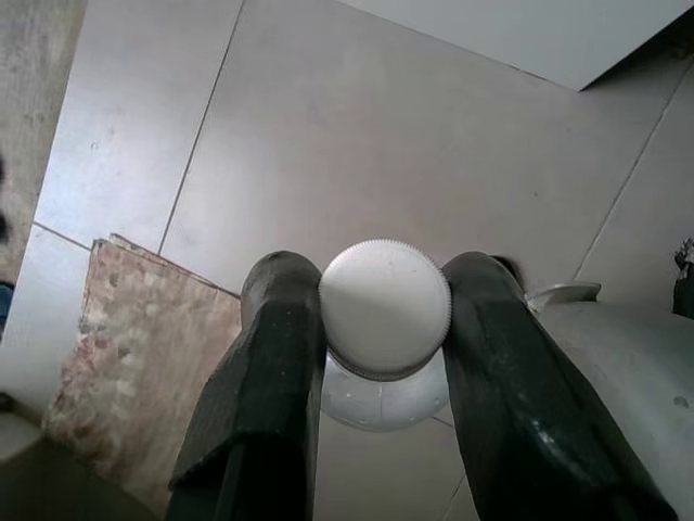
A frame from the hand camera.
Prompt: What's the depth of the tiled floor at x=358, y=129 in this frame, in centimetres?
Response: Approximately 64.0 centimetres

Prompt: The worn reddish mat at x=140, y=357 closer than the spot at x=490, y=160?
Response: No

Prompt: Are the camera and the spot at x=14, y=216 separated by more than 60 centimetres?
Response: Yes

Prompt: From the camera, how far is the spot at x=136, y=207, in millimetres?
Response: Approximately 723 millimetres

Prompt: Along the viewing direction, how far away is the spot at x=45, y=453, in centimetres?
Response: Approximately 80.2 centimetres

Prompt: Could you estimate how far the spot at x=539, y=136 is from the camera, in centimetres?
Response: Approximately 59.9 centimetres

